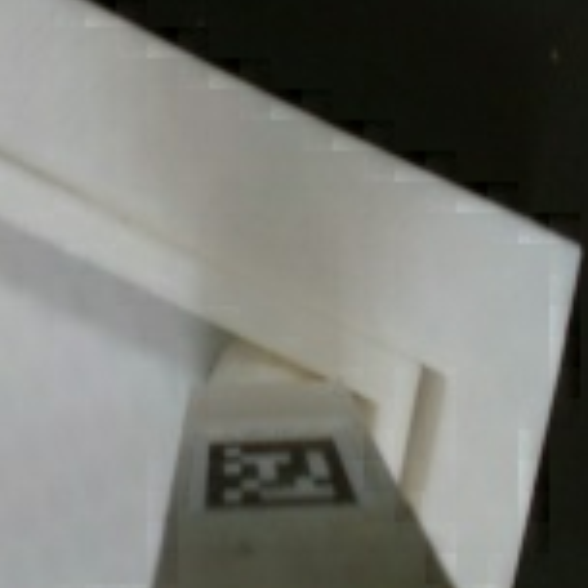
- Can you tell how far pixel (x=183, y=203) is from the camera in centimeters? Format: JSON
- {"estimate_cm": 12.1}
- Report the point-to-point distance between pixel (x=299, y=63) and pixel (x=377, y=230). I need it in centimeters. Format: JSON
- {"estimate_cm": 3.5}
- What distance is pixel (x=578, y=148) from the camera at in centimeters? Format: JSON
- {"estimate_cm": 14.7}
